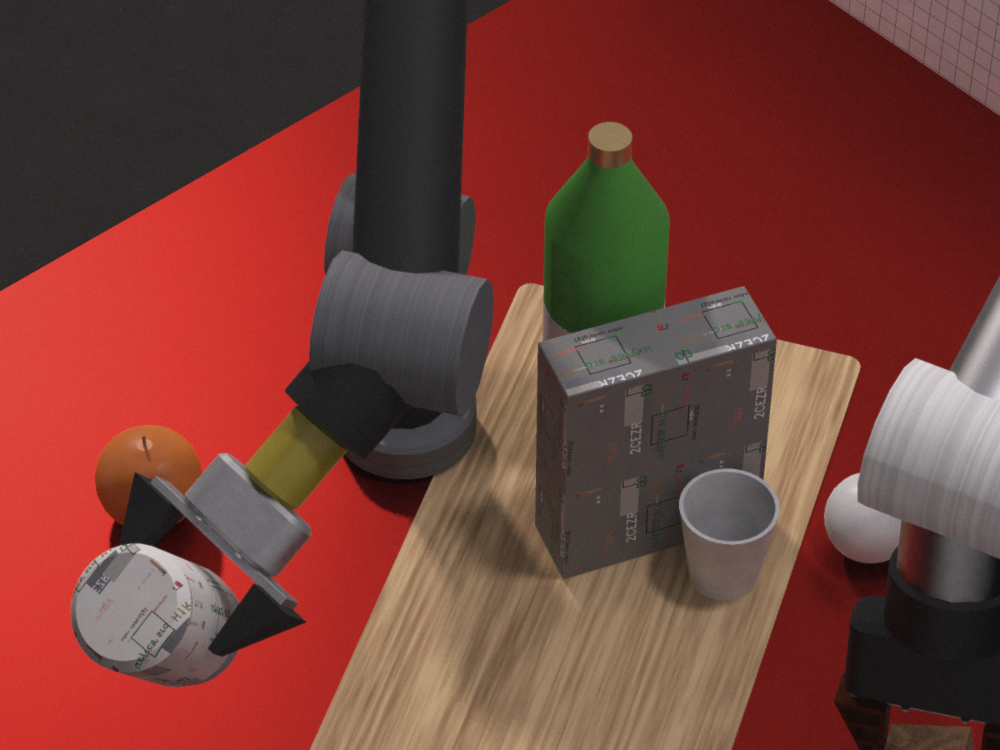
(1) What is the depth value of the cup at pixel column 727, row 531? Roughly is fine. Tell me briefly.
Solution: Roughly 8 ft.
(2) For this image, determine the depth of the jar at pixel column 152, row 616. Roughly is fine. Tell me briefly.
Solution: Somewhere near 6 ft.
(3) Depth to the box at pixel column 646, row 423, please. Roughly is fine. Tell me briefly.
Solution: Roughly 7 ft from the viewpoint.
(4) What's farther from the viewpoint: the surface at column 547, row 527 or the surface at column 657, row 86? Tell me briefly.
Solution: I think the surface at column 657, row 86.
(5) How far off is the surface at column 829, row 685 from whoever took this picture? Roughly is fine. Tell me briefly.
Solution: Looks like 7 ft.
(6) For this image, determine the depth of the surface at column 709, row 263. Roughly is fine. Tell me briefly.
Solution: Around 8 ft.
